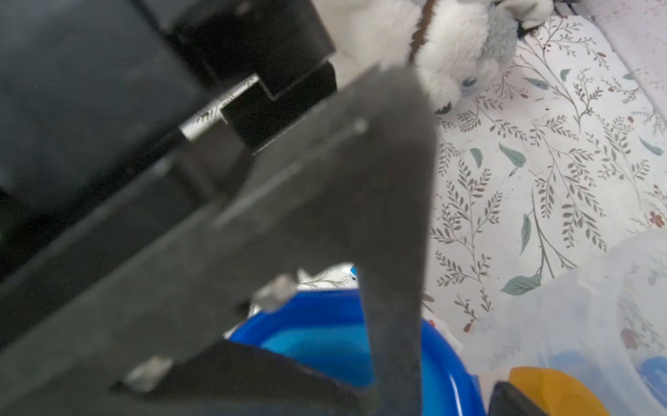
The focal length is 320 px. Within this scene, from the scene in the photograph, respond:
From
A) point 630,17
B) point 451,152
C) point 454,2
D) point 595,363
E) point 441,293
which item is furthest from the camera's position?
point 630,17

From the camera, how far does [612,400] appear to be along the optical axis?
11.5 cm

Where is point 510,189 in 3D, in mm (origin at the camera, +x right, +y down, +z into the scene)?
(171, -17, 312)

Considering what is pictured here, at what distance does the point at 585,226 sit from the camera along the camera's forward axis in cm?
30.0

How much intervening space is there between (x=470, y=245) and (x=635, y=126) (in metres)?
0.27

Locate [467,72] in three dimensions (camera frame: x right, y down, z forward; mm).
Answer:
(124, -116, 302)

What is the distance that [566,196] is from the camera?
0.31 m

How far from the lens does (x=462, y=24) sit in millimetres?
276

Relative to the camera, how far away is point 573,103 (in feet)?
1.24

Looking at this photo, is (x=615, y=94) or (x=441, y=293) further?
(x=615, y=94)

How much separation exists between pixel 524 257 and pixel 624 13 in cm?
41.3

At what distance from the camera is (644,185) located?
0.33 meters

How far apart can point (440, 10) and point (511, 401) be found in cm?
28.8

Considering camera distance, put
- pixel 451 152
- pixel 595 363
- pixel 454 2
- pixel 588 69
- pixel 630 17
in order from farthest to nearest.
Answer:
pixel 630 17 > pixel 588 69 > pixel 451 152 > pixel 454 2 > pixel 595 363

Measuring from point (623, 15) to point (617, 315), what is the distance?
53.4 centimetres

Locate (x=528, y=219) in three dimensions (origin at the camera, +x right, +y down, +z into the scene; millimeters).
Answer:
(180, 10, 297)

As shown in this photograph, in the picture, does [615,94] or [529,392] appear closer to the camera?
[529,392]

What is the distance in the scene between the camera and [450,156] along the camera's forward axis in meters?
0.32

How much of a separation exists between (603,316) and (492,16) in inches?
9.75

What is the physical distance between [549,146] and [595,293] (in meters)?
0.27

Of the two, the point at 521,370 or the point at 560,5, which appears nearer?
the point at 521,370

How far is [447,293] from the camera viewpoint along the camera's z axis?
0.26m

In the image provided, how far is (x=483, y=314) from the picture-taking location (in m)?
0.25
